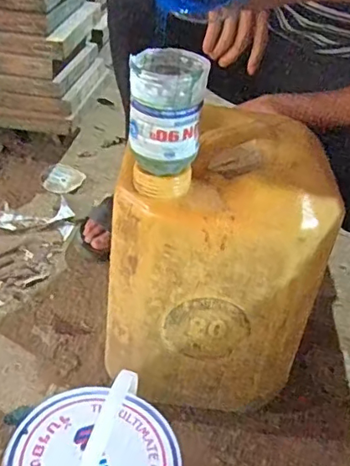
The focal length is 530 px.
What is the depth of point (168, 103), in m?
0.497
